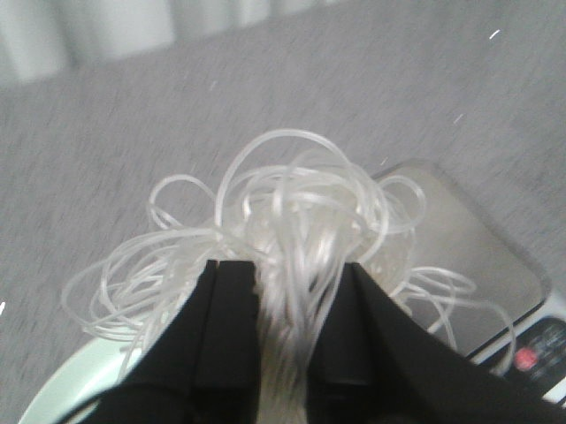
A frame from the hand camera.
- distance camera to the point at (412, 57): 21.3 inches
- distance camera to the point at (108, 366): 10.8 inches
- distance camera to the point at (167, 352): 3.1 inches
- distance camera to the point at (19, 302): 12.2 inches
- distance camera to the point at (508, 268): 11.9 inches
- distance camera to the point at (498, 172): 16.3 inches
